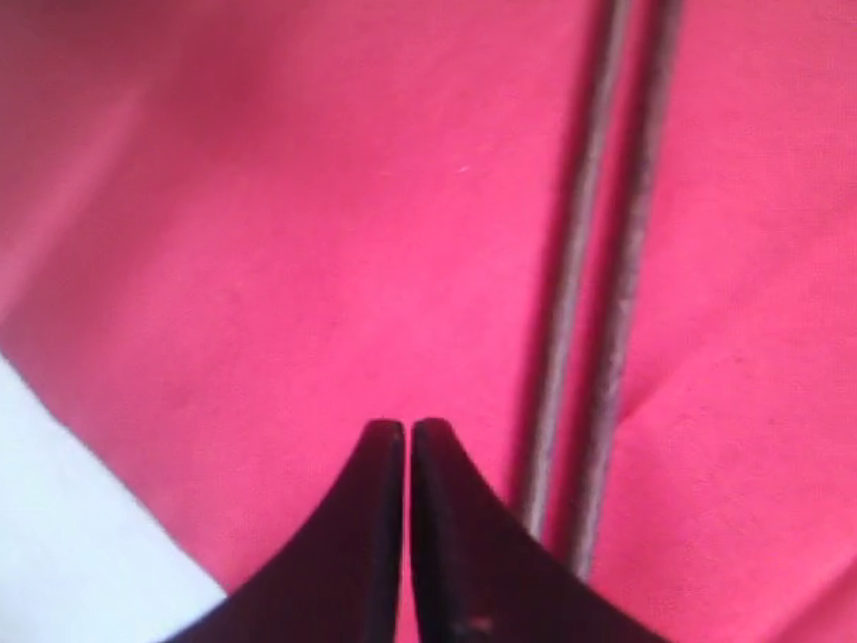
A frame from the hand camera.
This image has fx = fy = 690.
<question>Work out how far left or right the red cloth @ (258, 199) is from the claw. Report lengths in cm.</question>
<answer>My estimate is 3.9 centimetres to the left.</answer>
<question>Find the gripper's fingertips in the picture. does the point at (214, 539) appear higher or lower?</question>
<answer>In the picture, the point at (214, 539) appears lower than the gripper's fingertips.</answer>
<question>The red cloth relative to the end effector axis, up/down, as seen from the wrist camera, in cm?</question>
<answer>Nudge it 2.6 centimetres up.</answer>
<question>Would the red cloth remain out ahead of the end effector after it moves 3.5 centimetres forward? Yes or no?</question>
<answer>yes</answer>
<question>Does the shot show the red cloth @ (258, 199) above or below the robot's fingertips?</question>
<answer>The red cloth @ (258, 199) appears above the robot's fingertips in the shot.</answer>
